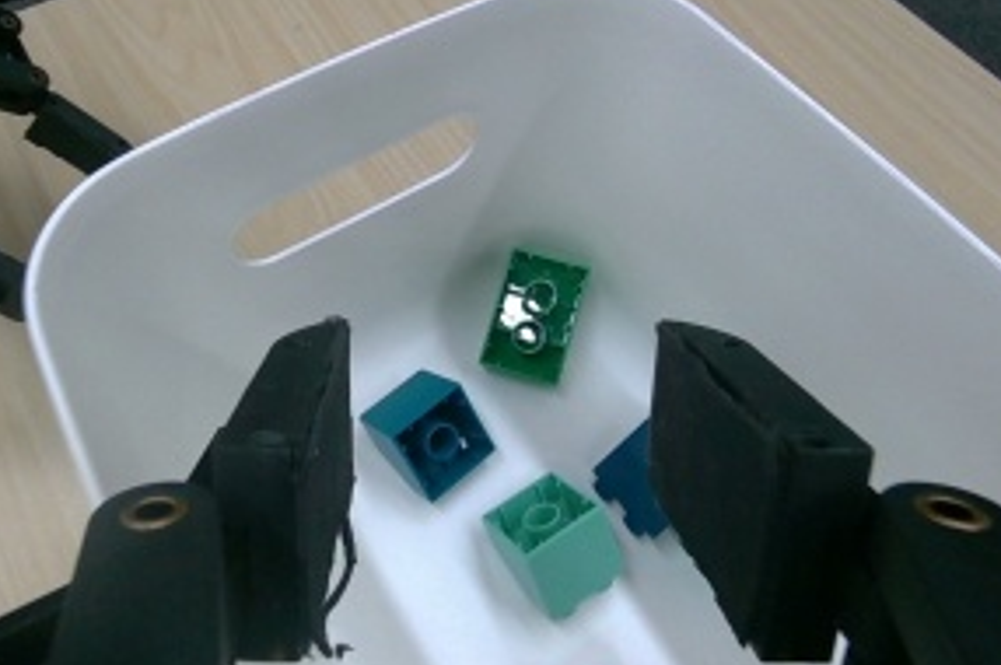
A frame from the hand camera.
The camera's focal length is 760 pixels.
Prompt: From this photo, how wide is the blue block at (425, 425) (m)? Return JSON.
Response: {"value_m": 0.034}

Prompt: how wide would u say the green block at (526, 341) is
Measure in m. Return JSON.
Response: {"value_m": 0.030}

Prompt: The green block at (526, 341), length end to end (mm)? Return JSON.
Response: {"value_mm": 48}

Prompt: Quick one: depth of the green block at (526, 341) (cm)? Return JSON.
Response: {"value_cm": 29.5}

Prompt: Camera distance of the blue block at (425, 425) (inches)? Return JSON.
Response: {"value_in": 10.7}

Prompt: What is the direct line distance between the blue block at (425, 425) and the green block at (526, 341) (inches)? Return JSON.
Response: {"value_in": 2.1}

